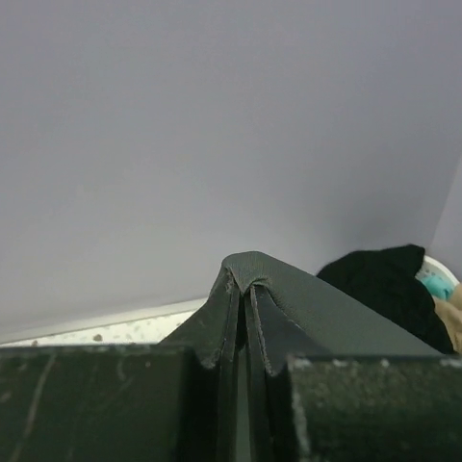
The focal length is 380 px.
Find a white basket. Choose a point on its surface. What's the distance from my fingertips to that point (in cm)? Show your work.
Where the fingertips would meet: pixel (241, 282), depth ≈ 14.9 cm
White basket: pixel (433, 267), depth ≈ 61.9 cm
Forward = object depth − fingertip depth = 61.9 − 14.9 = 47.0 cm
Right of the fingertips ≈ 31.1 cm
Down from the fingertips ≈ 3.2 cm
Distance = √(forward² + right² + down²) = √(47.0² + 31.1² + 3.2²) = 56.4 cm
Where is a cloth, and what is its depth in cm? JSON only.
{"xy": [377, 278], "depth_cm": 59.7}
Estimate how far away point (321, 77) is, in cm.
46.0
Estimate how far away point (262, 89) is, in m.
0.46
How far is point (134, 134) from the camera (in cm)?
48.6
